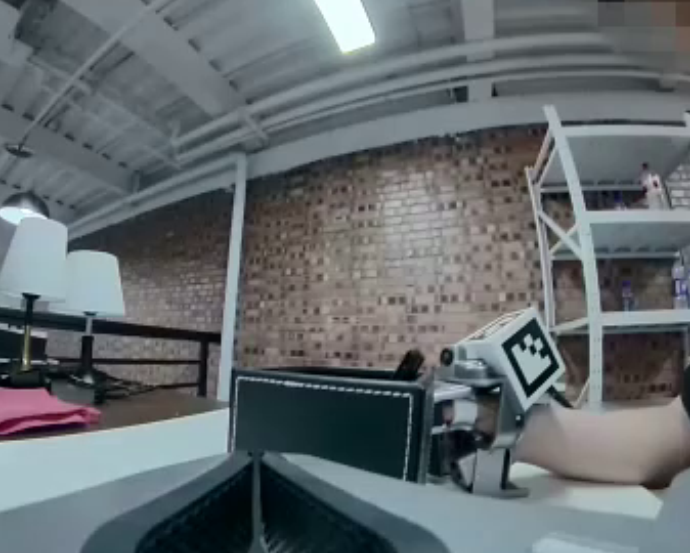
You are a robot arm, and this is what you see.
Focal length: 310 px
Operator: Less than 0.27 m between the lens and the holder near [324, 422]? Reply YES or NO.
Robot: YES
Operator: Less than 5.1 m between the lens and pixel [201, 107]? Reply YES or NO.
Robot: YES
Operator: Less than 3.2 m between the lens and pixel [379, 234]? Reply YES or NO.
Robot: YES
Operator: Less than 6 m between the lens and pixel [228, 179]? Reply YES or NO.
Robot: YES
Operator: Less than 0.89 m between the lens and pixel [64, 87]? Reply YES or NO.
Robot: NO
Operator: Less than 1 m between the lens and pixel [324, 158]? Reply YES or NO.
Robot: NO
Operator: Could you estimate how far pixel [25, 203] is from the camera? Use m.
Robot: 1.75 m
